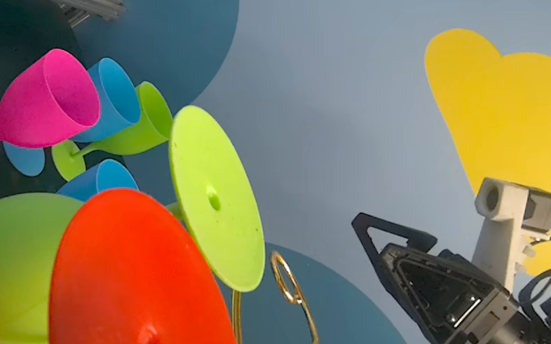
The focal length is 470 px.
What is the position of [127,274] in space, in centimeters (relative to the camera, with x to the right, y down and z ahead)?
(-3.4, 2.2, 10.3)

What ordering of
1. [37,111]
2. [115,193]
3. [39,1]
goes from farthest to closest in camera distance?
[39,1] > [37,111] > [115,193]

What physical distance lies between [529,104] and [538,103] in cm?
1.0

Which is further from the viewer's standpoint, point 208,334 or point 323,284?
point 323,284

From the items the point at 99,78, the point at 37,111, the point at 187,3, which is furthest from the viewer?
the point at 187,3

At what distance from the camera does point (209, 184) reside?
190mm

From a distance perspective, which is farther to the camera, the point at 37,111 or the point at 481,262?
the point at 481,262

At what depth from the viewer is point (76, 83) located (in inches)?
18.41

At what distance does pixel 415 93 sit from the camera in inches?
31.21

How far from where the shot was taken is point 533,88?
0.771 m

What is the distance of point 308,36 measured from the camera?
0.802 m

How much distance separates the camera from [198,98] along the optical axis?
2.782 ft

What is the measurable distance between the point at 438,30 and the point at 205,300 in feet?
2.387

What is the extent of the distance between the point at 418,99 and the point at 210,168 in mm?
650

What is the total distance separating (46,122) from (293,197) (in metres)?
0.501

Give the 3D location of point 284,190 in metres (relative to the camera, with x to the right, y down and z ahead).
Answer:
(0.005, 0.032, 0.851)

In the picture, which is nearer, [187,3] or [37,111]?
[37,111]

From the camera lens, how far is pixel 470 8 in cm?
76.3

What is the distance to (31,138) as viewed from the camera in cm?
43.6

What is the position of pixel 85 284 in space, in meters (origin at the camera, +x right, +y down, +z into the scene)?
(-0.039, 0.021, 0.090)

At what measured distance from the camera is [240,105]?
0.838 m

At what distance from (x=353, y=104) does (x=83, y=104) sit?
46.6 centimetres

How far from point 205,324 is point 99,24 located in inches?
33.64
